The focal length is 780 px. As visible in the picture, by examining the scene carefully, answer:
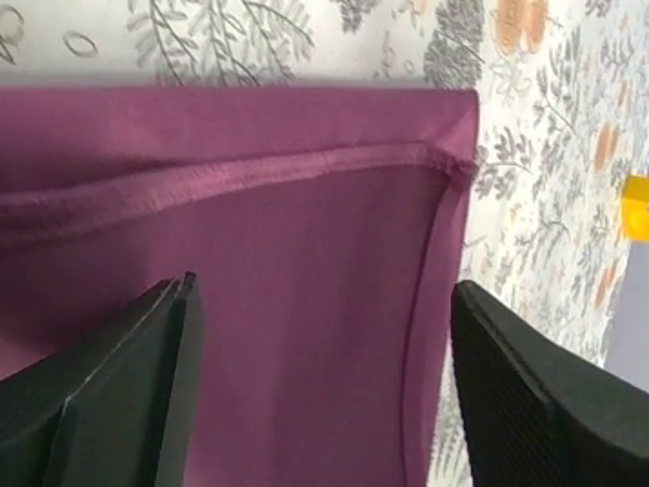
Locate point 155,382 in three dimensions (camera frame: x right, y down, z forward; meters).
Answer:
(-0.025, 0.020, 0.116)

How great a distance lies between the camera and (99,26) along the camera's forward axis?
151mm

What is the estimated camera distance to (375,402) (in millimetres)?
292

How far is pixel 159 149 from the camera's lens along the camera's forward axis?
0.538 ft

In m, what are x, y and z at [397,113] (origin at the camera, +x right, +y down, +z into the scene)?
(0.023, -0.042, 0.251)

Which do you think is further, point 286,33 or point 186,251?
point 286,33

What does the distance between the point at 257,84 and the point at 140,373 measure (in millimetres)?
110

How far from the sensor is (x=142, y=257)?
0.171m

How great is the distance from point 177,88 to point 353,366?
0.140 metres

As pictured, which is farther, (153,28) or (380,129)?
(380,129)

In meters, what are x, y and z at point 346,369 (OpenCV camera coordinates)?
(0.007, 0.043, 0.274)

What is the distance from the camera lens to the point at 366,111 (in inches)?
9.26

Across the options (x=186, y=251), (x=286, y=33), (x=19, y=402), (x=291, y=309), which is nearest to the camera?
(x=19, y=402)

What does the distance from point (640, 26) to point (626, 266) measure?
28.2cm

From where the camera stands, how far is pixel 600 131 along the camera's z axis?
559 millimetres

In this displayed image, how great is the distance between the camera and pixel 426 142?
271 millimetres

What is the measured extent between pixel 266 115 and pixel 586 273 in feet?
1.628

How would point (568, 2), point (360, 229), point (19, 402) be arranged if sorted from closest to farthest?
point (19, 402) < point (360, 229) < point (568, 2)

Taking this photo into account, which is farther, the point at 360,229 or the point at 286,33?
the point at 360,229

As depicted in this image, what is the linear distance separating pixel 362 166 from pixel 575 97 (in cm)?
28.2

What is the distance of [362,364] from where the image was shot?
28.2cm

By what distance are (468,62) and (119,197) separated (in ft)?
0.659

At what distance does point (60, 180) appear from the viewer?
0.472 ft
